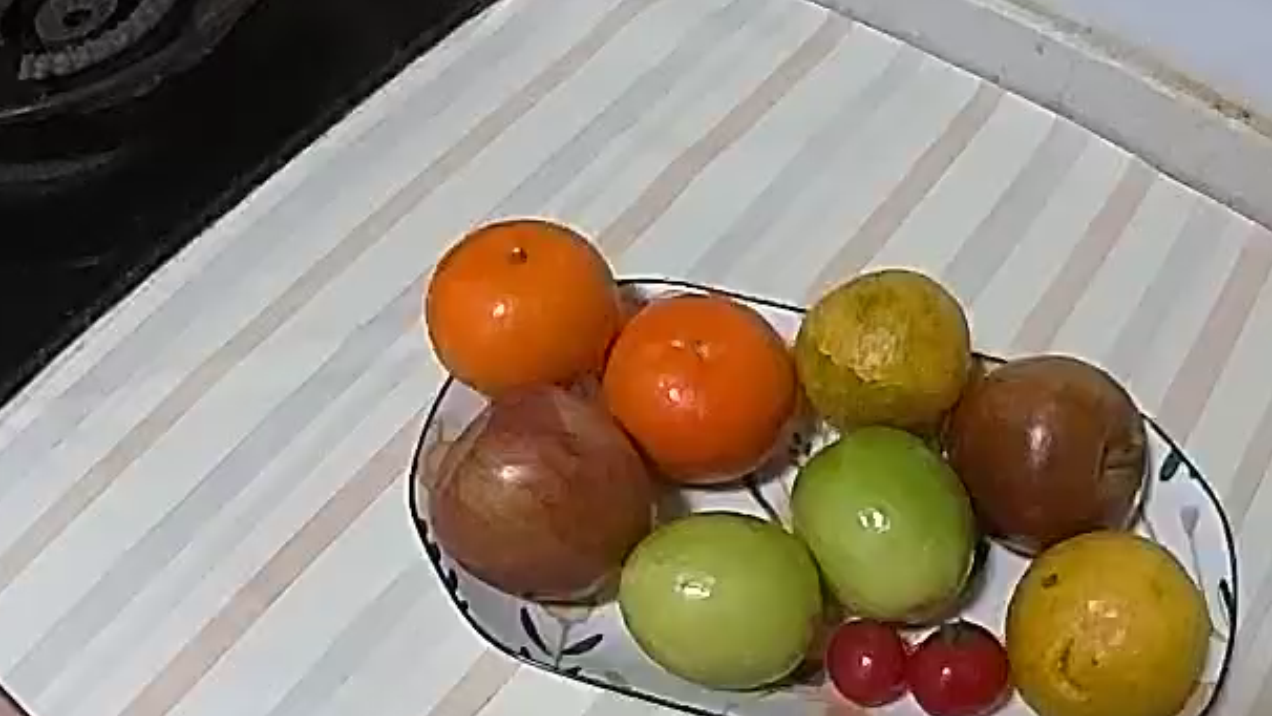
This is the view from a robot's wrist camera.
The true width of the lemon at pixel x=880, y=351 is 5.6 centimeters.
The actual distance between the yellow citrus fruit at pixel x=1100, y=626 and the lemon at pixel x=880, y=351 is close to 11.0 centimeters.
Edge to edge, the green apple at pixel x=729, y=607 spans 5.9 centimeters.
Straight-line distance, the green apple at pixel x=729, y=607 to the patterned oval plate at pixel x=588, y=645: 5.6 centimeters.
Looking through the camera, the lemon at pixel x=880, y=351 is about 39.4 centimeters away.
